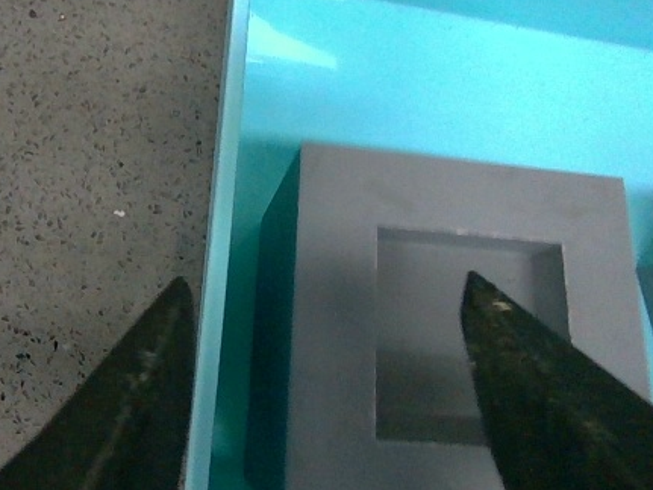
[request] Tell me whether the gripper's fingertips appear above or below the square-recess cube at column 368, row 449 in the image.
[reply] above
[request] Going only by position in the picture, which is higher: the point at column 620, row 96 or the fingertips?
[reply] the point at column 620, row 96
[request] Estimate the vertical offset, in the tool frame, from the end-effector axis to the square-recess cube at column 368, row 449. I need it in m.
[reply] down 0.050
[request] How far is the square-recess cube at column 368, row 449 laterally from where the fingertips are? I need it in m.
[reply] right 0.014
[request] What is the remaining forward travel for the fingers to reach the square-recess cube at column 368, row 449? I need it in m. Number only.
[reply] 0.007
